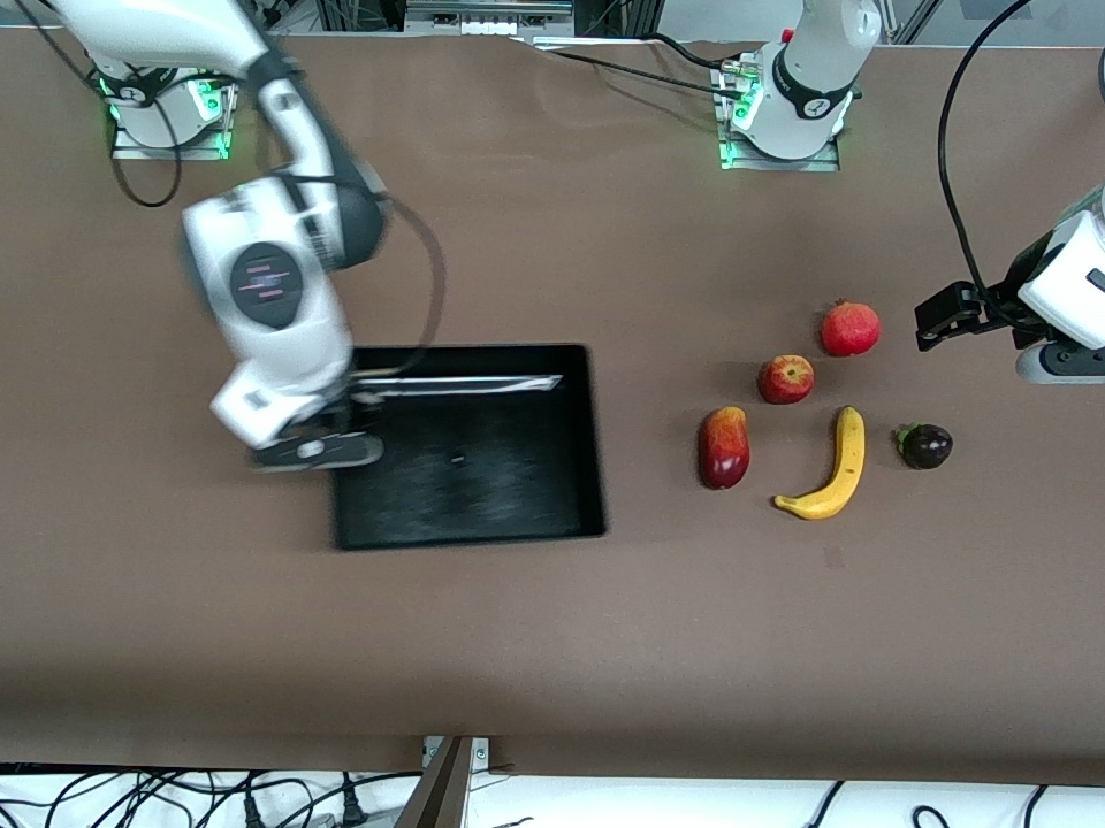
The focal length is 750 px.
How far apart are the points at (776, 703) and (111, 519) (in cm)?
94.3
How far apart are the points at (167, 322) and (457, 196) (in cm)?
50.1
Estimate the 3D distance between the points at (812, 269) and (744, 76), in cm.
36.1
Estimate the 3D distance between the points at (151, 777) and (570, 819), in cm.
53.4
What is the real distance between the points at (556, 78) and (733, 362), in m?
0.573
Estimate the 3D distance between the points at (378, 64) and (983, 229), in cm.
104.3
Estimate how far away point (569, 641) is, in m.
1.014
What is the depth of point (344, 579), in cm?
103.6
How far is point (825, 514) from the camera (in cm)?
103.4
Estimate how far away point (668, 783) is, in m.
0.958
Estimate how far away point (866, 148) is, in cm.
125.9
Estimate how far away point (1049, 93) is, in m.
1.309
